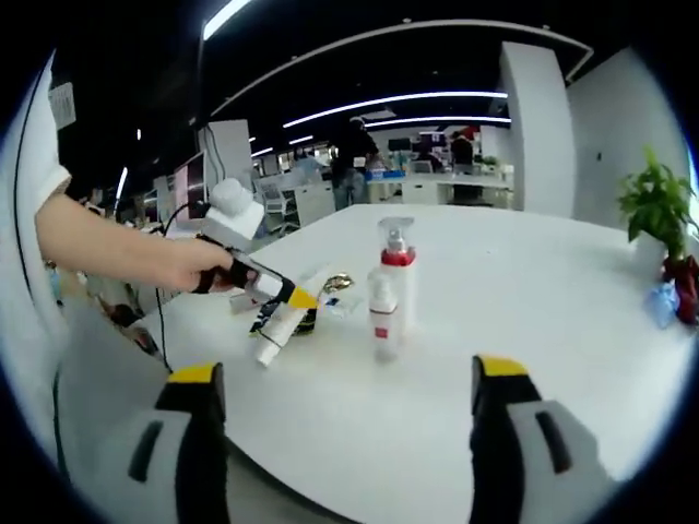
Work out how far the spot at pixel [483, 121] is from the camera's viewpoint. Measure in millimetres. Roughly 3978 millimetres.
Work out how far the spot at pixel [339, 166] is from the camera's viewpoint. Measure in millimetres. Roughly 2439 millimetres.
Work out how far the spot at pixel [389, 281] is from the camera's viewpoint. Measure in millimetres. Roughly 240 millimetres.
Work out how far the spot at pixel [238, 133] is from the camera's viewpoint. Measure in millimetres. Roughly 4001 millimetres.
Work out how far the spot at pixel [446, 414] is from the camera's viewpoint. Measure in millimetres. Roughly 183 millimetres.
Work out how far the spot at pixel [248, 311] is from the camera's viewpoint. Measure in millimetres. Roughly 413 millimetres.
